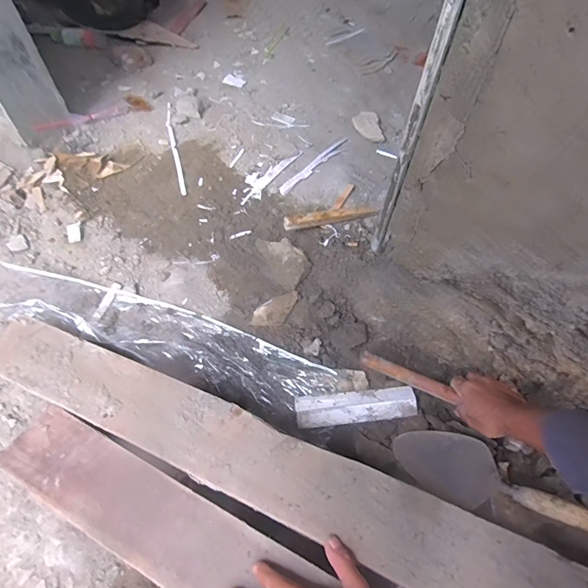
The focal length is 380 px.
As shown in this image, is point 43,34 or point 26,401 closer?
point 26,401

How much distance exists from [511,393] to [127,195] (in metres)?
0.894

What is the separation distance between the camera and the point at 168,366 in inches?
28.92

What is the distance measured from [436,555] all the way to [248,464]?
26.6 cm

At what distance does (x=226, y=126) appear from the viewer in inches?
41.18

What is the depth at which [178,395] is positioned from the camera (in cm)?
60.5

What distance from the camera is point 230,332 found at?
0.776 meters

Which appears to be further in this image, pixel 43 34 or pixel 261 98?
pixel 43 34

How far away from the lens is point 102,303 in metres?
0.791

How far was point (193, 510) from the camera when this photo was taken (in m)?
0.531

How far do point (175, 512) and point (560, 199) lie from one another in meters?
0.620

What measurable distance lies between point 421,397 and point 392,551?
0.882ft

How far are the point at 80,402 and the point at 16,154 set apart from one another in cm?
75.0

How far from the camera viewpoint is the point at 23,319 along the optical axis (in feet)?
2.313

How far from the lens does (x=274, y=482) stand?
0.530 metres

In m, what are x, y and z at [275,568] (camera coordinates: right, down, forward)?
(-0.023, 0.349, 0.486)

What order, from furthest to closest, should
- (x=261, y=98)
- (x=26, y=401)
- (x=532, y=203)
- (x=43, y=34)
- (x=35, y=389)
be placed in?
(x=43, y=34), (x=261, y=98), (x=26, y=401), (x=35, y=389), (x=532, y=203)

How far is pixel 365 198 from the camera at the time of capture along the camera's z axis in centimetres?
90.2

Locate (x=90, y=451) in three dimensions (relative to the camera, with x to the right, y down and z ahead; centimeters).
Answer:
(-31.4, 24.3, 59.0)

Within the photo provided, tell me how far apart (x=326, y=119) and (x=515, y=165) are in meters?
0.796

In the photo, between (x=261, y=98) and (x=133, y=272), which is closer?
(x=133, y=272)

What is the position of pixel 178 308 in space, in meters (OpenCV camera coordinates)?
(-0.239, 0.030, 0.793)

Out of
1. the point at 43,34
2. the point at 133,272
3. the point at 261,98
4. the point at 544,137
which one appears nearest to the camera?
the point at 544,137
